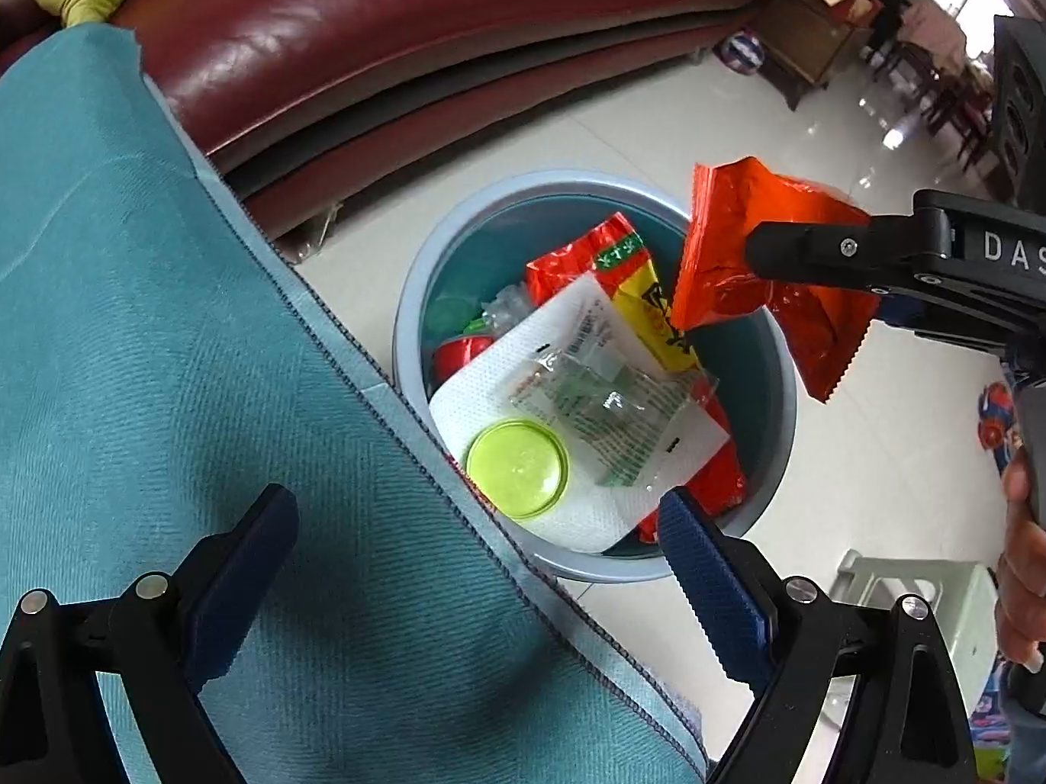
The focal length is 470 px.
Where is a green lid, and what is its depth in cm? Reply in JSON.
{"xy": [516, 469], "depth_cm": 23.6}
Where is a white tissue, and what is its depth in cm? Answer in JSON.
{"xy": [487, 396], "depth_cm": 24.8}
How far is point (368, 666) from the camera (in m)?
0.102
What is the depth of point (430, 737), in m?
0.098
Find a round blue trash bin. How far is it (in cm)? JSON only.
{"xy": [410, 297], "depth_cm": 21.8}
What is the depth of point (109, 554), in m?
0.102
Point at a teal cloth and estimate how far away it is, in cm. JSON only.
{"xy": [106, 327], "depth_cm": 12.0}
